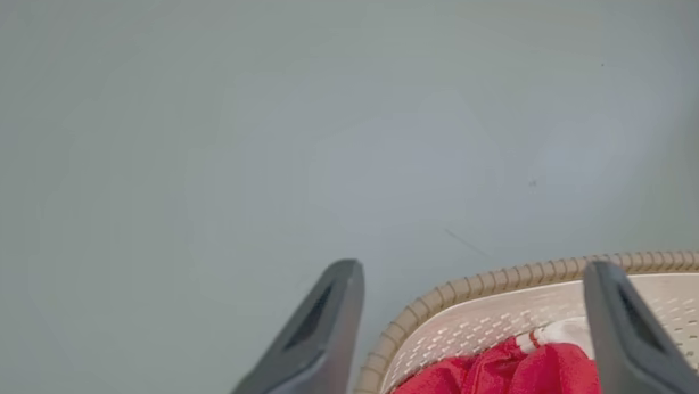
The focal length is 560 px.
greater camera distance (the point at (x=560, y=104), the basket @ (x=693, y=261)): point at (x=560, y=104)
est. distance the basket @ (x=693, y=261) to the point at (x=433, y=275) (inches): 7.1
camera range to the point at (x=512, y=368) (inches): 12.8
